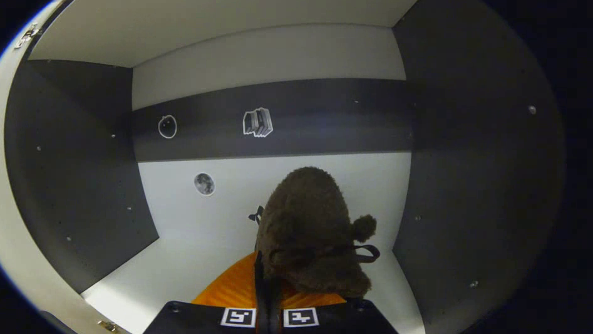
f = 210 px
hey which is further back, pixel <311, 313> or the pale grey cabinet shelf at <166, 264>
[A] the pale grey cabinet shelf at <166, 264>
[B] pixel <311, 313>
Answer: [A] the pale grey cabinet shelf at <166, 264>
